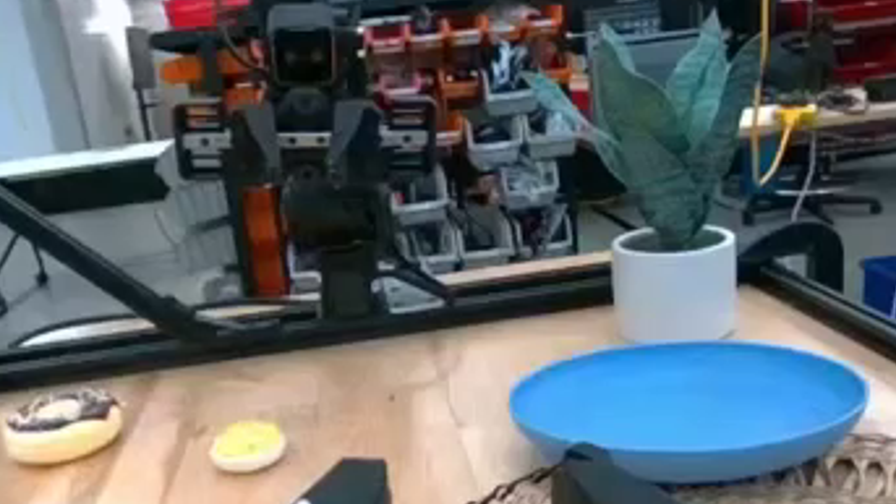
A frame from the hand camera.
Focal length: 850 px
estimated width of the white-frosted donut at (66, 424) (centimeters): 8
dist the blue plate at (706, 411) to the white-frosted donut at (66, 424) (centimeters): 43
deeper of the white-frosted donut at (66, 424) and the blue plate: white-frosted donut
